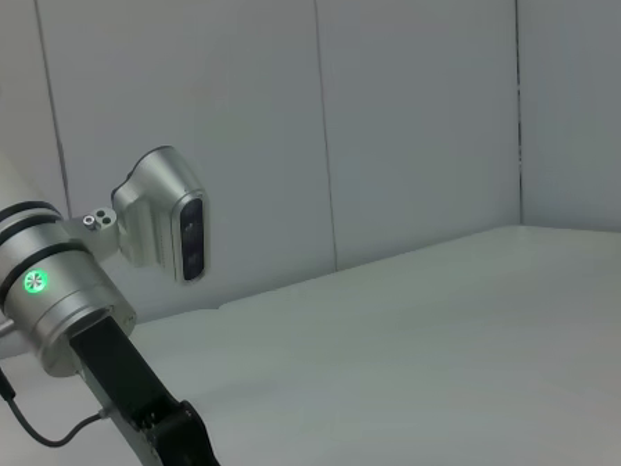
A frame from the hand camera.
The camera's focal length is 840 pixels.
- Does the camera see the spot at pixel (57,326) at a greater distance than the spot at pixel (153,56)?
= no
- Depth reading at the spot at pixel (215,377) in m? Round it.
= 0.80
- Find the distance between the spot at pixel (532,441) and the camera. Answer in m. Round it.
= 0.59
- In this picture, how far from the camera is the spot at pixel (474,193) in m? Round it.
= 1.37
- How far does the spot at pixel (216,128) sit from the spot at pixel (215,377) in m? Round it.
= 0.39
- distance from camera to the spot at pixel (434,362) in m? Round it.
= 0.78
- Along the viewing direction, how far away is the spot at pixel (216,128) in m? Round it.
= 1.08
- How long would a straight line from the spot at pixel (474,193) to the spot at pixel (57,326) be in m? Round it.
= 1.01
